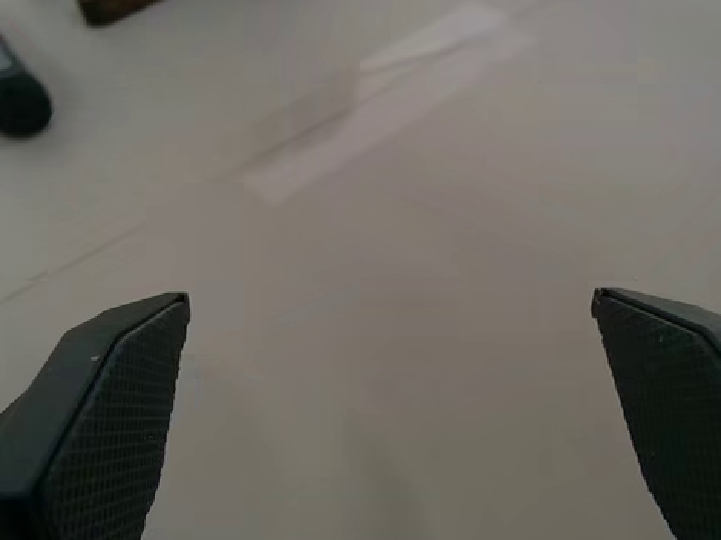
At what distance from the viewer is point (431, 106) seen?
0.299 meters

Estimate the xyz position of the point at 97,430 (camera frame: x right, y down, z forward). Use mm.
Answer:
(-29, 18, 66)

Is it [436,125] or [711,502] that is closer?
[711,502]

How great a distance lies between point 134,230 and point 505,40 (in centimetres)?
22.1

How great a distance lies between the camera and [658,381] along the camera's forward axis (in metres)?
0.085

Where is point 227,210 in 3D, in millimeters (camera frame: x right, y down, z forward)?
(-58, -26, 265)

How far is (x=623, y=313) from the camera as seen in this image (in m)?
0.096

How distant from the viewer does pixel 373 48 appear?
341 millimetres

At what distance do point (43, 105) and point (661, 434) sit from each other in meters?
0.343

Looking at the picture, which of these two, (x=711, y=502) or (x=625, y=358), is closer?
(x=711, y=502)

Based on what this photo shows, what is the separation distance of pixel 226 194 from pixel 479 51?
0.160 metres

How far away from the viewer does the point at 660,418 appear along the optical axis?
85mm

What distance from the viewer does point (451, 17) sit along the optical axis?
355 millimetres

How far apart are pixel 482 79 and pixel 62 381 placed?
283mm

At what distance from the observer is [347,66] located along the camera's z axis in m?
0.331

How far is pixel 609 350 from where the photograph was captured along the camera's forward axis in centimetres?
10.1

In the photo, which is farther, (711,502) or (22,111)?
(22,111)

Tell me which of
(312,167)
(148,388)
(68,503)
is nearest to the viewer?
(68,503)

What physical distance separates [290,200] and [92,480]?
0.680 ft

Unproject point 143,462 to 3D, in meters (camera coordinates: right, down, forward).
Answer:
(-0.028, 0.025, 0.079)

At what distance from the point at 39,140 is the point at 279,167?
5.51 inches

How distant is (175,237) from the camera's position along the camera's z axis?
25.7 centimetres

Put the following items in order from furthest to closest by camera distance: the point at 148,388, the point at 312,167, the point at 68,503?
the point at 312,167
the point at 148,388
the point at 68,503
